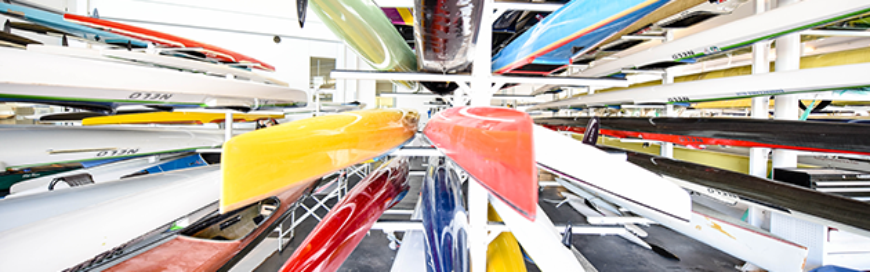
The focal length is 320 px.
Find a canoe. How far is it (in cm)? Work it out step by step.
Position in the image: (158, 62)
Endpoints: (28, 46), (287, 84)
Apparent size = sqrt((287 - 28)^2 + (84 - 46)^2) = 262 px
Real size: about 223.8 cm
Distance = focal length * real size / apparent size = 320 * 223.8 / 262 = 273.3 cm
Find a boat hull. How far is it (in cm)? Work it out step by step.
Position in the image: (166, 39)
Endpoints: (64, 14), (274, 66)
Apparent size = sqrt((274 - 64)^2 + (66 - 14)^2) = 216 px
Real size: about 211.5 cm
Distance = focal length * real size / apparent size = 320 * 211.5 / 216 = 313.3 cm
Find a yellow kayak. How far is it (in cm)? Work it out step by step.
Position in the image: (174, 118)
Endpoints: (82, 120), (283, 116)
Apparent size = sqrt((283 - 82)^2 + (120 - 116)^2) = 201 px
Real size: about 204.5 cm
Distance = focal length * real size / apparent size = 320 * 204.5 / 201 = 325.6 cm
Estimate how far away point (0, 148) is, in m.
1.755
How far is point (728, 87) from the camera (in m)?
1.883
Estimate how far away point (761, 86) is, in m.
1.775
